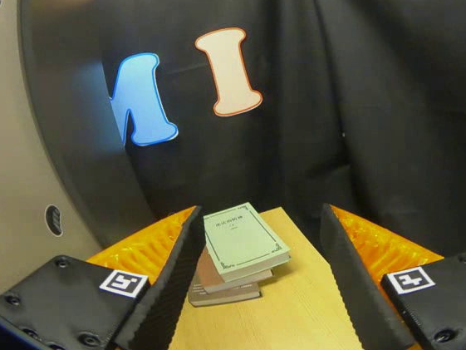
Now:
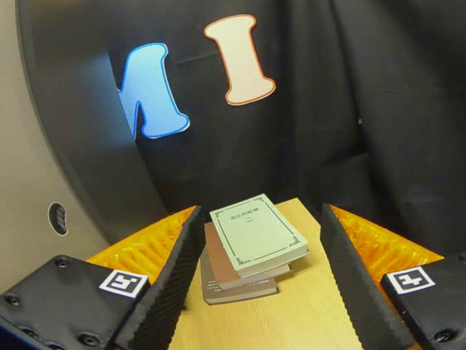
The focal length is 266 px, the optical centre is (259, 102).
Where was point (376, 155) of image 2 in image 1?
[359, 166]
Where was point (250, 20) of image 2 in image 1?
[240, 33]
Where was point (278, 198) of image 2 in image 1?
[262, 206]
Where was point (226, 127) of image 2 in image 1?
[213, 137]
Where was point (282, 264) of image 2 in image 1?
[265, 270]
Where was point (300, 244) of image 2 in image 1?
[282, 250]
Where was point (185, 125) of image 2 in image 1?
[174, 133]
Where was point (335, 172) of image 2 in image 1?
[318, 183]
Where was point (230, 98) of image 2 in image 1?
[218, 109]
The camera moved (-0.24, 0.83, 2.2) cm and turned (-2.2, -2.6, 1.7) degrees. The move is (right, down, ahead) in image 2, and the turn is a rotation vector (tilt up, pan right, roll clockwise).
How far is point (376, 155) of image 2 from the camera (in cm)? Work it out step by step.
In image 1: (359, 166)
Lens distortion: too large to triangulate
Depth: about 80.4 cm
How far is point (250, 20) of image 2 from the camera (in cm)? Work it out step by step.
In image 1: (240, 33)
Lens distortion: too large to triangulate
Depth: about 77.8 cm
